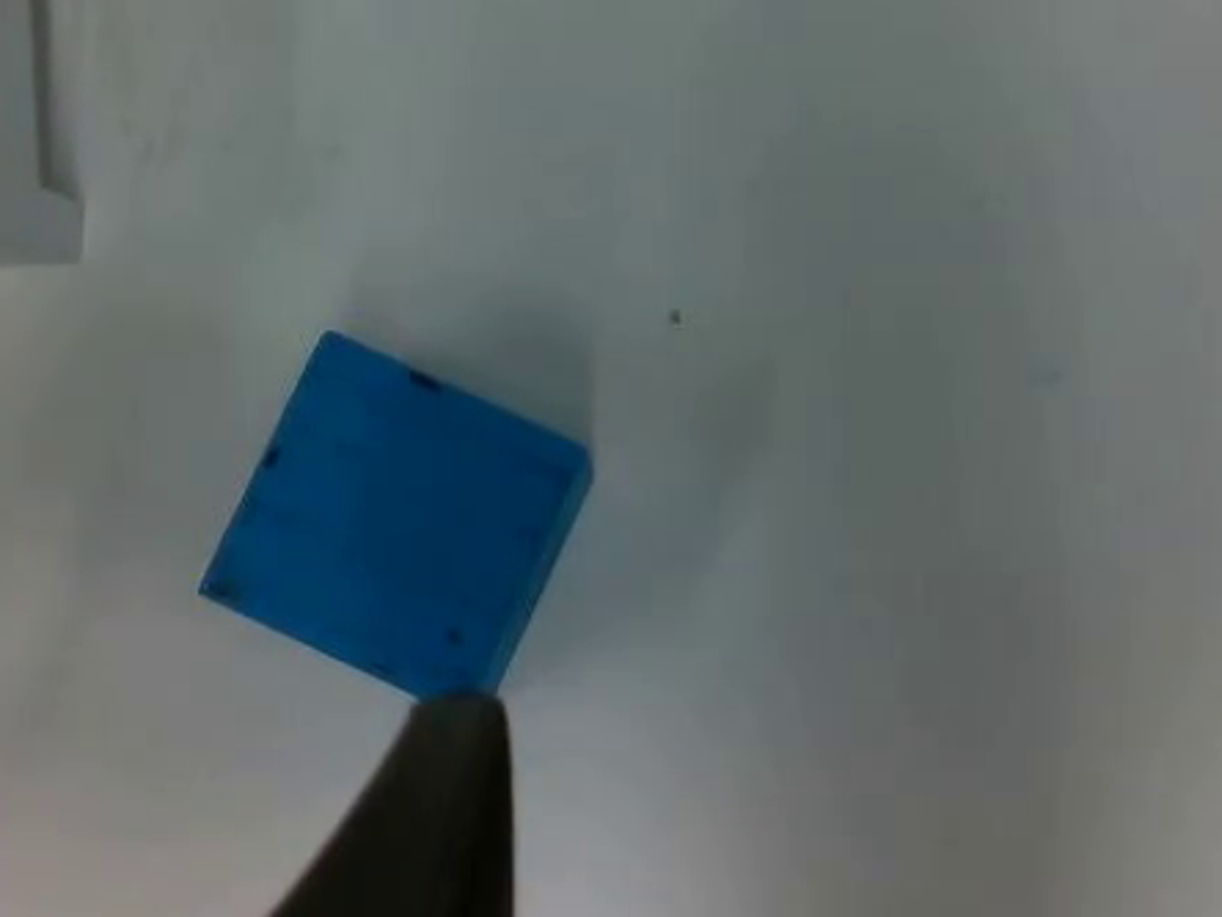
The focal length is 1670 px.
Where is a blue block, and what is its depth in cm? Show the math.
Pixel: (405, 516)
Edge pixels: (262, 460), (541, 591)
Span in pixels = √((541 - 262)² + (591 - 460)²) = 308 px
Physical span ≈ 5.2 cm
Distance = focal length × physical span / span in pixels = 1670 × 5.2 / 308 = 28.2 cm
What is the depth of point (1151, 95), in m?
0.335
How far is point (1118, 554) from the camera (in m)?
0.322
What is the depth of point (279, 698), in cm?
32.7
